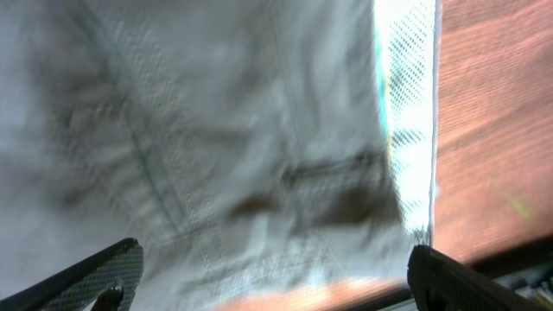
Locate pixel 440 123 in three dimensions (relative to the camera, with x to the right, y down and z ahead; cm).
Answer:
(11.5, -2.3, 19.7)

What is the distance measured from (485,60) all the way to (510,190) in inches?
5.90

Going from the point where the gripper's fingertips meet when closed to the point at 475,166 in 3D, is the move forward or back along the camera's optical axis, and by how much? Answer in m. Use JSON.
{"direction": "forward", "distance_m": 0.135}

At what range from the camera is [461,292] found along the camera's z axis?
0.069m

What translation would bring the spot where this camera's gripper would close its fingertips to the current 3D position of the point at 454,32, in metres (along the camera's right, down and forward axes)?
(0.103, -0.105, 0.065)

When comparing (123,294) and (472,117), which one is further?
(472,117)

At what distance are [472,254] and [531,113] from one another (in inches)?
7.10

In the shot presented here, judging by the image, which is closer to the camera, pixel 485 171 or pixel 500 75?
pixel 500 75

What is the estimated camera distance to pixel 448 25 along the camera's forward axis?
15.8 cm

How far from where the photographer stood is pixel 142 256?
9.7 centimetres

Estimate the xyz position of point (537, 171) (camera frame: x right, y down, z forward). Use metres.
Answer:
(0.231, 0.014, 0.247)

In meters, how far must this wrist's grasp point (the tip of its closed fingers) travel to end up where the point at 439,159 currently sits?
0.181

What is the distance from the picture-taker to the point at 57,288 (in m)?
0.061

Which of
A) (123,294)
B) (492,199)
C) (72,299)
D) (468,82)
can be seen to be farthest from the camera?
(492,199)

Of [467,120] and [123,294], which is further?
[467,120]

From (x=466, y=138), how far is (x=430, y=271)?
167mm

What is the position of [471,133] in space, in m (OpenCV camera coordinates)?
(0.145, -0.017, 0.208)

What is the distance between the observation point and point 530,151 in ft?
0.755

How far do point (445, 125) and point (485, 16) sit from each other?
0.232 ft

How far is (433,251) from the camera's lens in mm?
84

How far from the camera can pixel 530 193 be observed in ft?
0.865

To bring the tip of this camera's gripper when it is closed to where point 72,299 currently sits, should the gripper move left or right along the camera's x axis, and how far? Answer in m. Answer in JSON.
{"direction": "left", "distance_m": 0.047}

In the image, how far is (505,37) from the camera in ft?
0.550

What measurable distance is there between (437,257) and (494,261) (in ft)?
1.102

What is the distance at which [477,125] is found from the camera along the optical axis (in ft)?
0.671

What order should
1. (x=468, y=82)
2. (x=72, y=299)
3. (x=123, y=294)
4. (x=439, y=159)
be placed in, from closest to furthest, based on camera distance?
(x=72, y=299), (x=123, y=294), (x=468, y=82), (x=439, y=159)
